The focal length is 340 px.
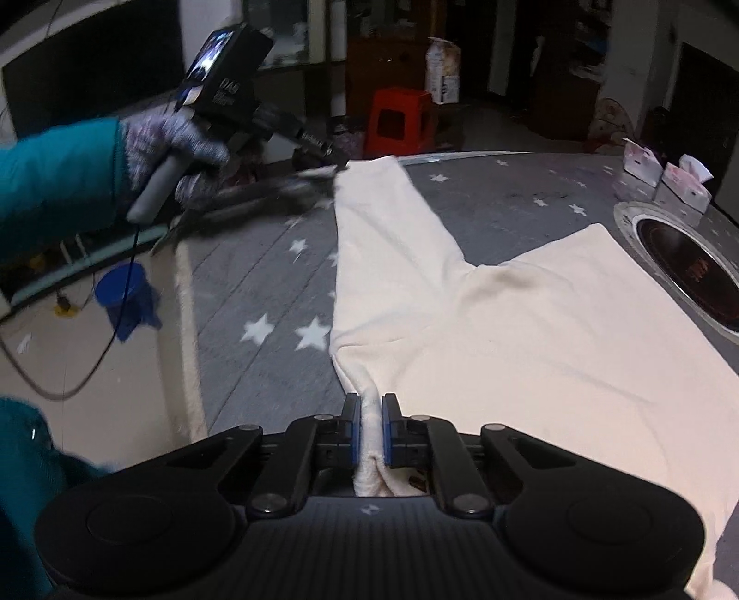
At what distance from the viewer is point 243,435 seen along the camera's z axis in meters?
0.08

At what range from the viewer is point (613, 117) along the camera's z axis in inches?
103.16

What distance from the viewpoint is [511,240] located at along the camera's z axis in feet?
0.97

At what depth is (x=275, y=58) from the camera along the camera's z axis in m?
1.23

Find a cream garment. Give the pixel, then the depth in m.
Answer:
(531, 333), 0.206 m

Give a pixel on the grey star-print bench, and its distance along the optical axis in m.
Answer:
(259, 286), 0.242 m

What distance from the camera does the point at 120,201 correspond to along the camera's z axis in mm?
216

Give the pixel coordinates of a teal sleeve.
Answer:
(56,185)

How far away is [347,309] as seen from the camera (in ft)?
0.72

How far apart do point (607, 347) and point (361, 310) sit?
0.580 feet

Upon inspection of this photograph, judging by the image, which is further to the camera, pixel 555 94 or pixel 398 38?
pixel 555 94

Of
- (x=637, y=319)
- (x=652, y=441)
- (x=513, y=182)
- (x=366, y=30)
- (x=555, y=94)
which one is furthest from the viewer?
(x=555, y=94)

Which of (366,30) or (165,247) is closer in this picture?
(165,247)

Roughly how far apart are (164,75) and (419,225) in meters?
1.68

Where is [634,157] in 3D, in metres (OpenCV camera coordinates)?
(0.568, -0.345, 0.506)

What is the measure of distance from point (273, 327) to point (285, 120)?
0.16m

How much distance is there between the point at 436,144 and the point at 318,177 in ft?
7.07

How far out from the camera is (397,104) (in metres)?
1.66

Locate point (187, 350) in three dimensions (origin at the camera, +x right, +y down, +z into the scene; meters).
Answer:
(-0.118, 0.021, 0.201)

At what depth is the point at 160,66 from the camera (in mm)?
1040
